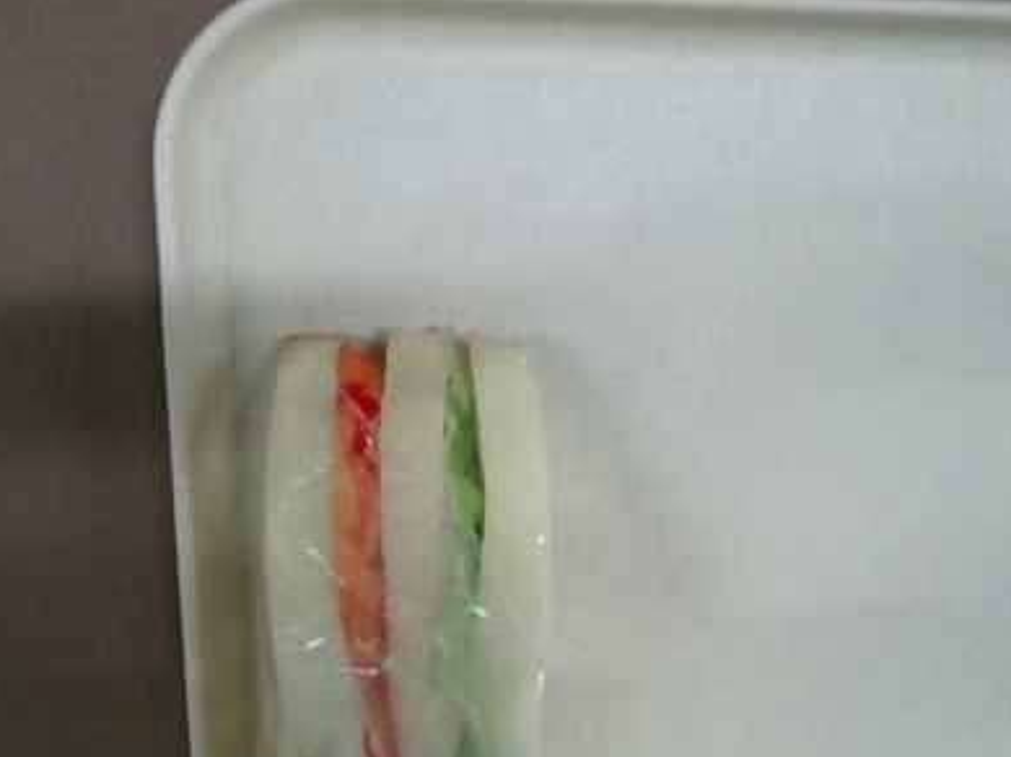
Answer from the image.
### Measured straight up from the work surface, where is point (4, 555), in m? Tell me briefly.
Its height is 0.000 m.

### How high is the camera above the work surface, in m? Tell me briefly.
It's 0.209 m up.

